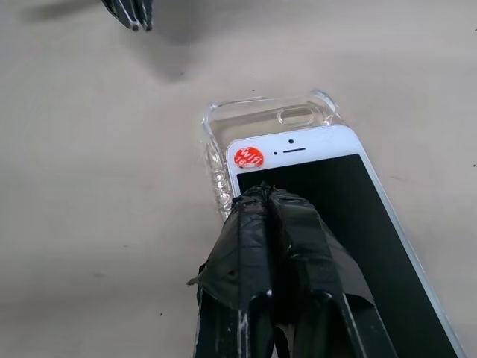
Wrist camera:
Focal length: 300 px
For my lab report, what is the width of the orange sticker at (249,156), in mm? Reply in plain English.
Edge to edge, the orange sticker at (249,156) spans 10 mm.

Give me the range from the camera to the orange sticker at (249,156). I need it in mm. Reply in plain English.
Relative to the camera, the orange sticker at (249,156) sits at a depth of 105 mm.

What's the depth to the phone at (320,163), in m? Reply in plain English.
The camera is separated from the phone at (320,163) by 0.108 m.

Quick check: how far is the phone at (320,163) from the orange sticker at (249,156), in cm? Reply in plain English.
The vector from the phone at (320,163) to the orange sticker at (249,156) has a length of 2.7 cm.

